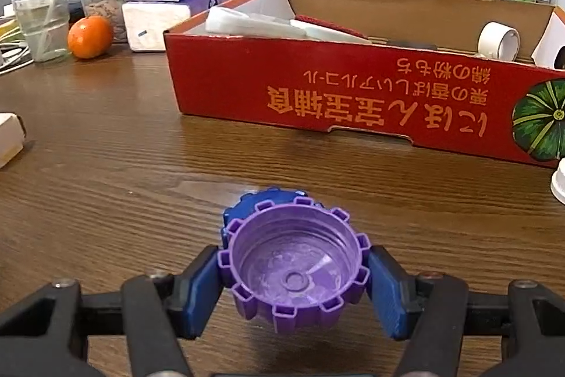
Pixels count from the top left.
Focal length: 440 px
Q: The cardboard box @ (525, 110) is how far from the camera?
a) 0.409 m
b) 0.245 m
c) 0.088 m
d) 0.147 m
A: b
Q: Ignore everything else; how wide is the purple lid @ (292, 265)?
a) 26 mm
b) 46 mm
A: b
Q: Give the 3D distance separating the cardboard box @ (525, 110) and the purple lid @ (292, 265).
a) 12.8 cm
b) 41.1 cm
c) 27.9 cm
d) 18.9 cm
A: d
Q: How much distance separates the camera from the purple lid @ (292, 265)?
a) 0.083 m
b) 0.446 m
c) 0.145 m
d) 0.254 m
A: c
